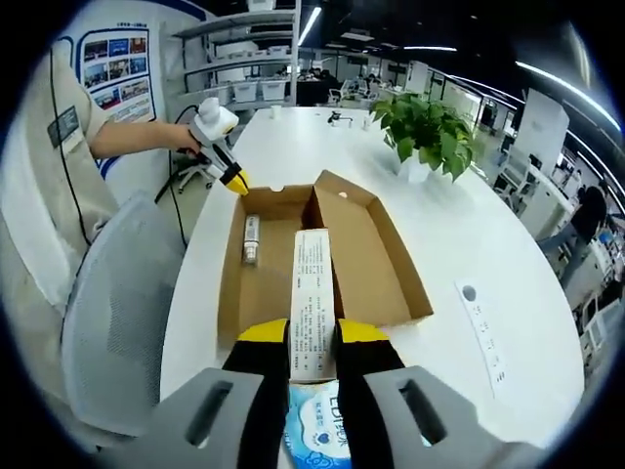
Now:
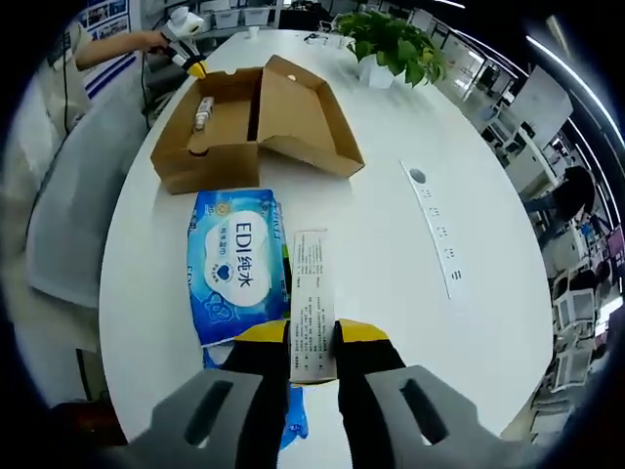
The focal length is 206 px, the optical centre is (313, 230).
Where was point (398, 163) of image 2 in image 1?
[452, 284]
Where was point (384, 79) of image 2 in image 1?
[421, 173]
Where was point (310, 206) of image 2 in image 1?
hidden
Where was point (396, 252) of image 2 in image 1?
[455, 379]
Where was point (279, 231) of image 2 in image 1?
hidden
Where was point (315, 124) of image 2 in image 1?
[378, 261]
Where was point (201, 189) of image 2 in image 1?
hidden
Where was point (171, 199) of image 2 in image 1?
hidden
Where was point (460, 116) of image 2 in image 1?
[487, 190]
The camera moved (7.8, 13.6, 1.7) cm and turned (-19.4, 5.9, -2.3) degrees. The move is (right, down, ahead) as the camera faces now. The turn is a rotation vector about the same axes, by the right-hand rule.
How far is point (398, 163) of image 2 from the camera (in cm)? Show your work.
Same point in image 1: (452, 284)
Lens distortion: too large to triangulate
Depth by eye ≈ 38.1 cm
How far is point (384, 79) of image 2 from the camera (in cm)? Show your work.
Same point in image 1: (421, 173)
Lens distortion: too large to triangulate
Depth by eye ≈ 53.2 cm
